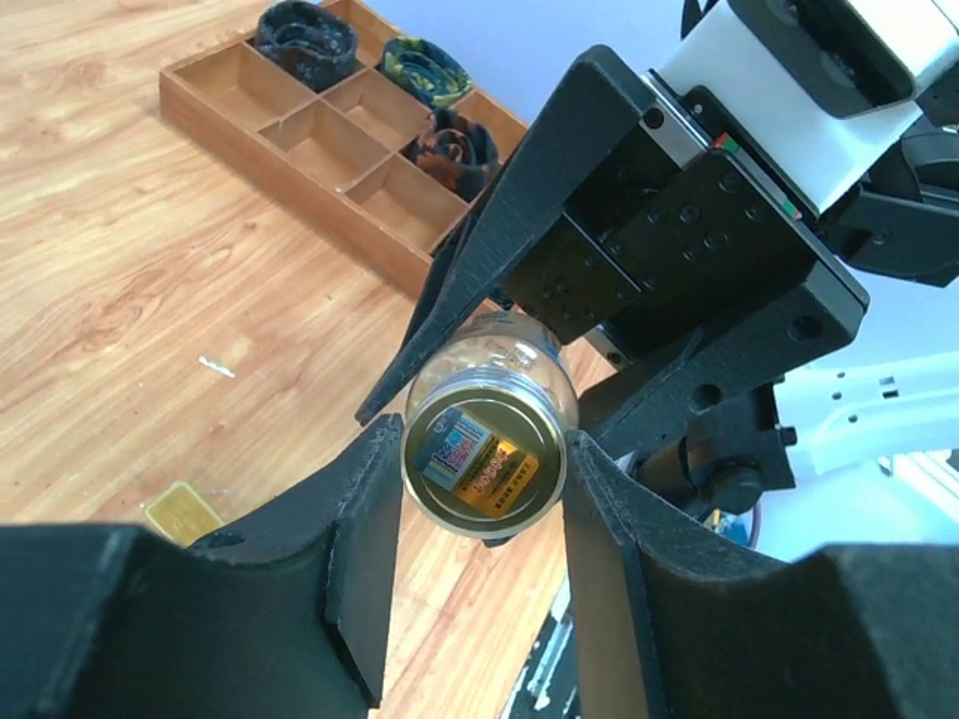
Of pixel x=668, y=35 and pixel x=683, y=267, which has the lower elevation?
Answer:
pixel x=668, y=35
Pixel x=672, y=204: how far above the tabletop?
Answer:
about 313 millimetres
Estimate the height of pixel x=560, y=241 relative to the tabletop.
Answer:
about 276 millimetres
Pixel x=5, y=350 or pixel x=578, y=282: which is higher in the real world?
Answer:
pixel x=578, y=282
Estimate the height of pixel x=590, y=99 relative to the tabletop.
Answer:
about 327 millimetres
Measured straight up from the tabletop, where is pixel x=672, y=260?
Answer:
about 299 millimetres
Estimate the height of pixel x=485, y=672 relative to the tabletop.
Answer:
about 0 millimetres
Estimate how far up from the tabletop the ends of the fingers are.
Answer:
about 270 millimetres
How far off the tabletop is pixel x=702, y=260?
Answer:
about 305 millimetres
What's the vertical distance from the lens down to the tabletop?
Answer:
about 394 millimetres
